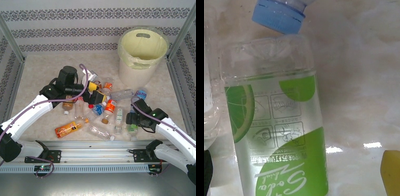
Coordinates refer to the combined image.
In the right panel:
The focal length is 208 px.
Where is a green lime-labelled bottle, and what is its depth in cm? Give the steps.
Location: (279, 148)
Edges: (232, 131), (321, 118)
Apparent size = √((321 − 232)² + (131 − 118)²) = 90 px
Physical size ≈ 5.3 cm
Distance from the camera = focal length × physical size / apparent size = 208 × 5.3 / 90 = 12.2 cm
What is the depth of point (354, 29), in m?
0.160
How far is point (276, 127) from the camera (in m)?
0.112
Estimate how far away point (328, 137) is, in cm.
17.0
